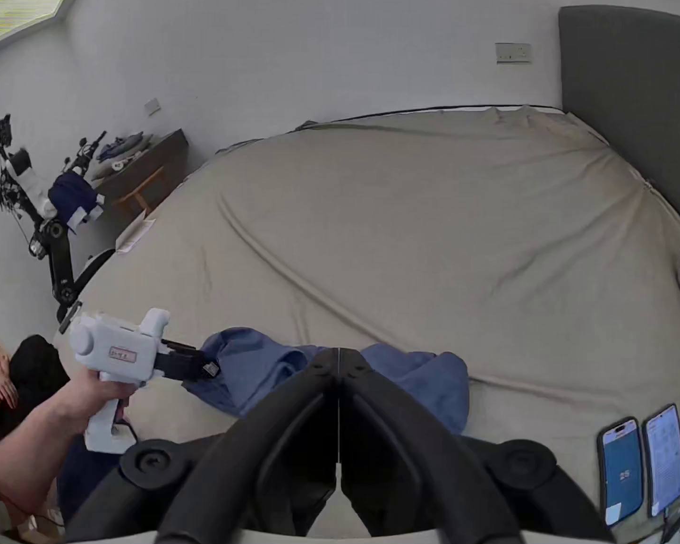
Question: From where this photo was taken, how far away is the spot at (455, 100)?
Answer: It's about 1.011 m away.

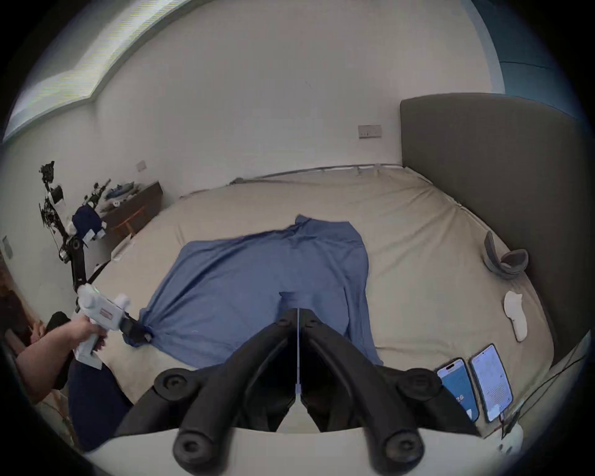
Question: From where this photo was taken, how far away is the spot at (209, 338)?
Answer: It's about 0.320 m away.

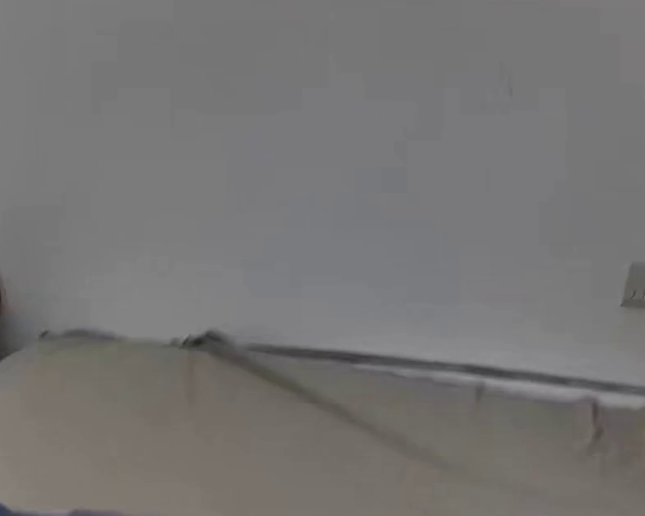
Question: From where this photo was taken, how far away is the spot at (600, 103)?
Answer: It's about 0.809 m away.

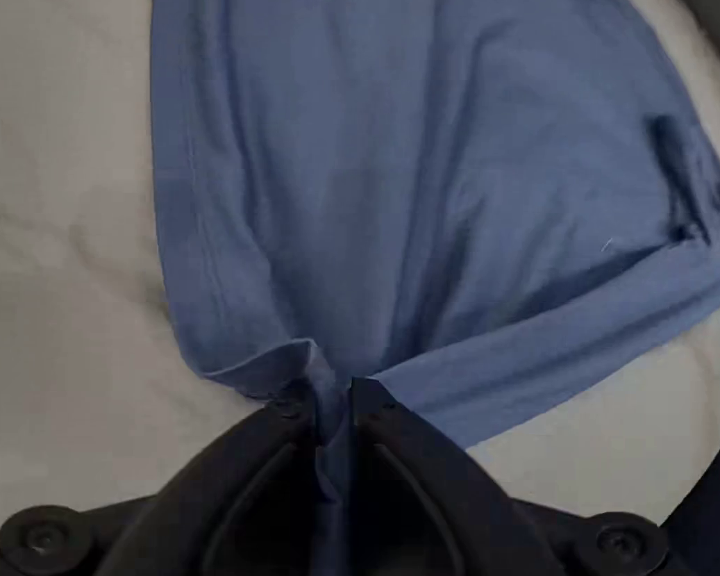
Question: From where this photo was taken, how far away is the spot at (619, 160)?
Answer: It's about 0.296 m away.

